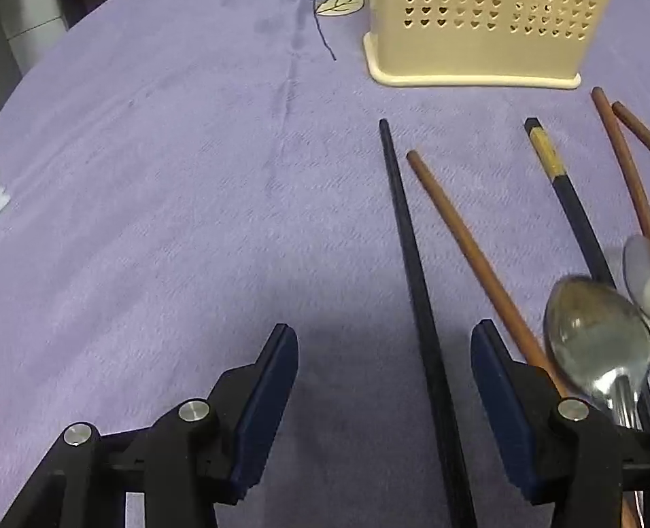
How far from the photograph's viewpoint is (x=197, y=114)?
0.661 ft

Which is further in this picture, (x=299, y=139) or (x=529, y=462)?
(x=299, y=139)

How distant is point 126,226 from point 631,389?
0.201 metres

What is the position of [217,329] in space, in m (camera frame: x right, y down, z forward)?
(-0.038, 0.023, 0.141)

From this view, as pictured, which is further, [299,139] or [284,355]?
[299,139]

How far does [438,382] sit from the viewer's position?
127mm

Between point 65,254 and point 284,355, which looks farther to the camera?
point 65,254

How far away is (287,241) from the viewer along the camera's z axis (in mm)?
158

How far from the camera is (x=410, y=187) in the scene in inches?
6.62

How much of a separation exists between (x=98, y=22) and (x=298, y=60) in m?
0.228

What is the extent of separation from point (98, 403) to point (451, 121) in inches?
7.74

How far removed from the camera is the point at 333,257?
0.154 meters

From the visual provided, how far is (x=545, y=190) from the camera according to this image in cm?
16.4

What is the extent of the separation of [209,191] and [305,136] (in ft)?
0.168

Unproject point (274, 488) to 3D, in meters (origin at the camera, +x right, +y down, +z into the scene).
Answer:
(-0.017, 0.068, 0.114)

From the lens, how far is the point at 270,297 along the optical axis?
14.7 cm

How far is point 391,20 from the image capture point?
0.175 m

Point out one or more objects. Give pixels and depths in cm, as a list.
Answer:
- tablecloth (179, 176): 17.9 cm
- black chopstick (417, 271): 14.8 cm
